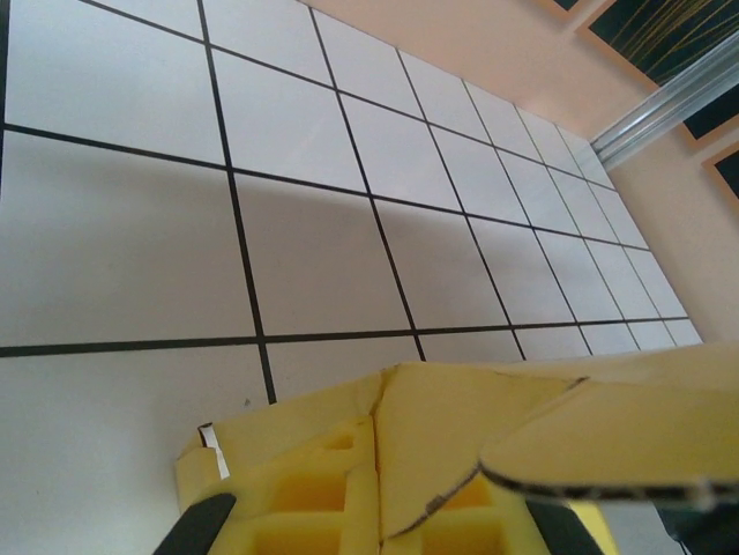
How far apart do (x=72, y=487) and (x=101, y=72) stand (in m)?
0.20

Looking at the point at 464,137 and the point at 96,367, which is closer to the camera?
the point at 96,367

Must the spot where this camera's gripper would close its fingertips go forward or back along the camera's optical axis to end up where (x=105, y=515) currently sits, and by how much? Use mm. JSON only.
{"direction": "forward", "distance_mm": 56}

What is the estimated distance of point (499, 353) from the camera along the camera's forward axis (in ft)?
1.03

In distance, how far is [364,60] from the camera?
399 millimetres

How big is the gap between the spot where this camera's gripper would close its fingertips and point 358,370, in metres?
0.14

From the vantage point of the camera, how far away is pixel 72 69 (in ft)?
0.73

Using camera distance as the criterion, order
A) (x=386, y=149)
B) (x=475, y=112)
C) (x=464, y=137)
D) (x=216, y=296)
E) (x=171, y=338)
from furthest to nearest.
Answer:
(x=475, y=112), (x=464, y=137), (x=386, y=149), (x=216, y=296), (x=171, y=338)

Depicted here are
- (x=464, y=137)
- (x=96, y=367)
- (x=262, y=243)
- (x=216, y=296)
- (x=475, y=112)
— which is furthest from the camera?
(x=475, y=112)

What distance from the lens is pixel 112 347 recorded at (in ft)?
0.57

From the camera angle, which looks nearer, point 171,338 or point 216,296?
point 171,338

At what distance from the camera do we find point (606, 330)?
42.8 cm

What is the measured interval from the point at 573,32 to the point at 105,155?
1.625 ft

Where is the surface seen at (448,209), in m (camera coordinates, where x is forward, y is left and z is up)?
(0.364, -0.065, 0.056)

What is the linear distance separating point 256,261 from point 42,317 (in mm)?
95

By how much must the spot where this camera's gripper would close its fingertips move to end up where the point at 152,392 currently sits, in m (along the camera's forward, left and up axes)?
(0.081, 0.084, -0.009)

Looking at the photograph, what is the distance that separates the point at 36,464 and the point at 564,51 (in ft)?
1.94

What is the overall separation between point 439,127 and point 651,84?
396mm

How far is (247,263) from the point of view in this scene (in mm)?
229

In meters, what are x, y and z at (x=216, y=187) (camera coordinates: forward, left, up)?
(0.240, 0.079, 0.048)

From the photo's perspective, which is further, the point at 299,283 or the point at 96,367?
the point at 299,283

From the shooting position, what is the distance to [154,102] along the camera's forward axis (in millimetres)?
242

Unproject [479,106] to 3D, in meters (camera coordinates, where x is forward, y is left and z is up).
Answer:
(0.505, -0.125, 0.192)

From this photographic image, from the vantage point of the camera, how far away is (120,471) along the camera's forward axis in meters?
0.16

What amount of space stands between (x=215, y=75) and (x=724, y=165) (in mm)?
650

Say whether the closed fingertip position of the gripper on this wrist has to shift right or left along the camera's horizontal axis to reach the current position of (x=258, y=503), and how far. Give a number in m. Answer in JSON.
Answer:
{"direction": "left", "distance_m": 0.016}

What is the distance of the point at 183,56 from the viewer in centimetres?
27.1
